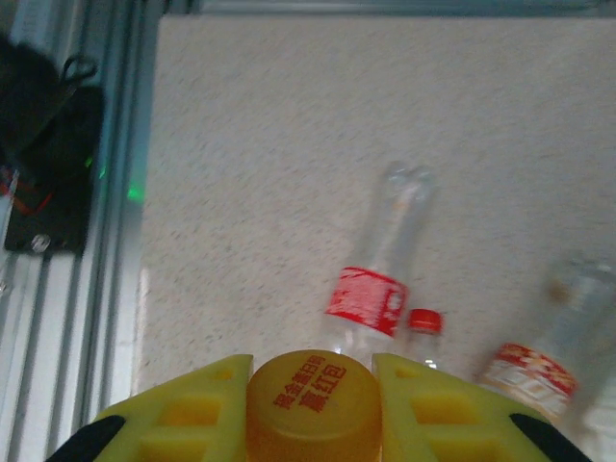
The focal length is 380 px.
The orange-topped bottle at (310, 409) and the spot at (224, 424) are 1.8cm apart.
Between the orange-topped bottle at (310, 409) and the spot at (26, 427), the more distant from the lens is the spot at (26, 427).
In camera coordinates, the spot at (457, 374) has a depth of 35.0cm.
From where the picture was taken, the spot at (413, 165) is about 42.5cm away.
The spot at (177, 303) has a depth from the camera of 35.5cm.
